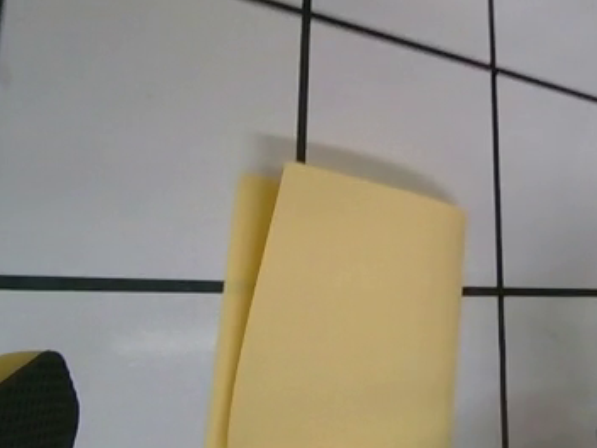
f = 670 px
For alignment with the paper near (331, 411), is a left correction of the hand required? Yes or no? yes
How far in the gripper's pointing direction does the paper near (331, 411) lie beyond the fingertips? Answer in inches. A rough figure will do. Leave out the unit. 4
